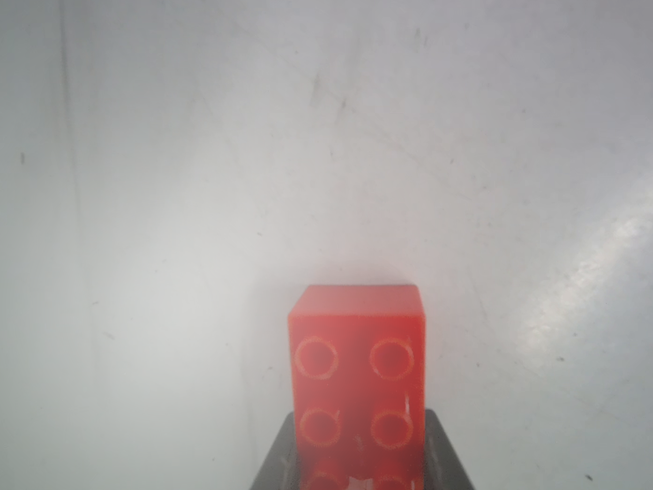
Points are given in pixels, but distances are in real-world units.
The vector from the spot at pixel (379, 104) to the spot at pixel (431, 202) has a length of 26 millimetres.
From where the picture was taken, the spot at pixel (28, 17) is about 87 millimetres away.
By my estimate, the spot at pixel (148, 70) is 84 millimetres from the camera.
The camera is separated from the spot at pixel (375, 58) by 74 millimetres.
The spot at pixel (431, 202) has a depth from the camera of 77 millimetres.
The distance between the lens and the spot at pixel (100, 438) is 108 millimetres.
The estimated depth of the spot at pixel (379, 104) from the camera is 75 millimetres.
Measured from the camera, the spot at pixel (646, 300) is 73 millimetres away.
